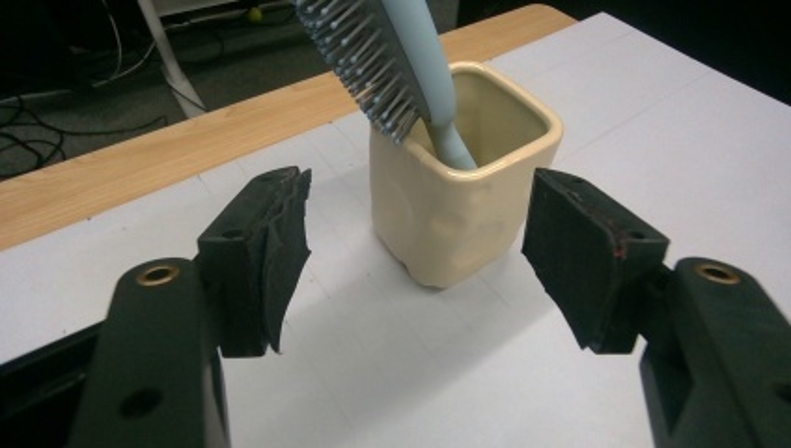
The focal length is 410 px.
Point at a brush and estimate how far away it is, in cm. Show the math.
Pixel: (374, 38)
Opposite edges: (355, 99), (443, 51)
Span in the image = √((443 − 355)² + (99 − 51)²) = 100 px
Actual span ≈ 3.9 cm
Depth = focal length × actual span / span in the image = 410 × 3.9 / 100 = 16.0 cm
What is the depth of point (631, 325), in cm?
8.3
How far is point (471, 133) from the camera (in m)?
0.27
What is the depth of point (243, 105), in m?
0.41
